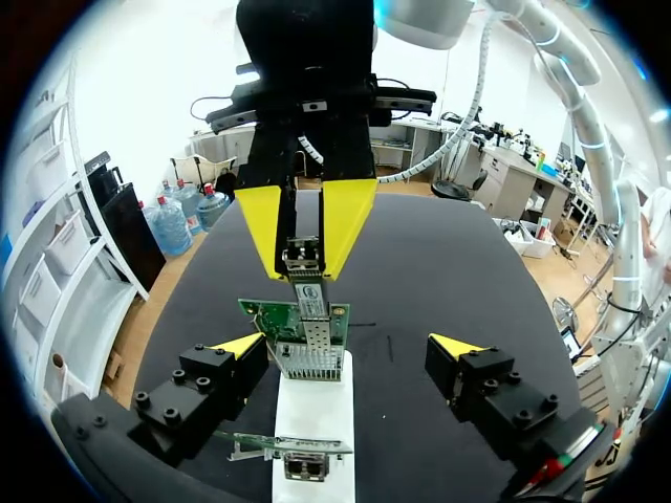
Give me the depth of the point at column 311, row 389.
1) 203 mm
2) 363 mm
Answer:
1
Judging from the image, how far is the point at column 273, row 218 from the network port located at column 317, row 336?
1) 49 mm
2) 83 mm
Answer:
2
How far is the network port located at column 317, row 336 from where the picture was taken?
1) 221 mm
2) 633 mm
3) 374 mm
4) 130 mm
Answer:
4
